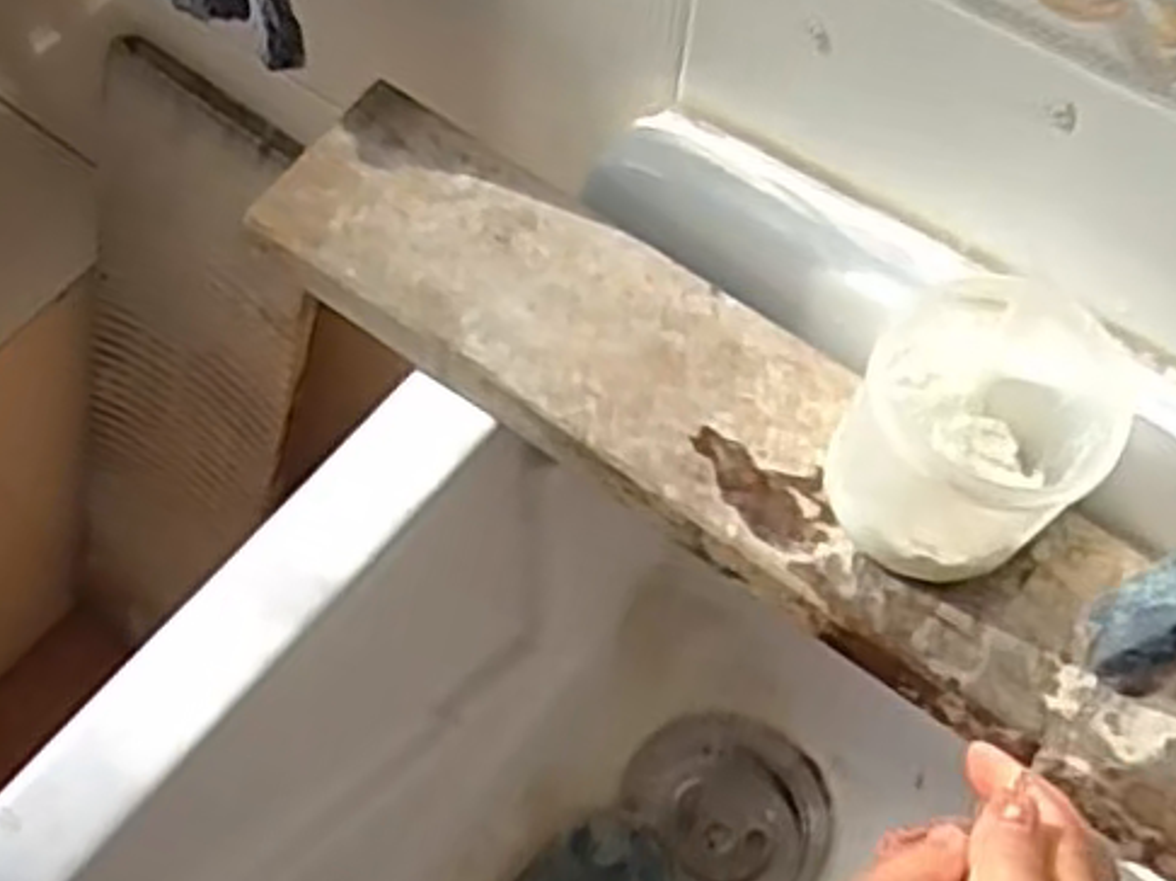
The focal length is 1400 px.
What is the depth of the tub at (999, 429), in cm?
51.3
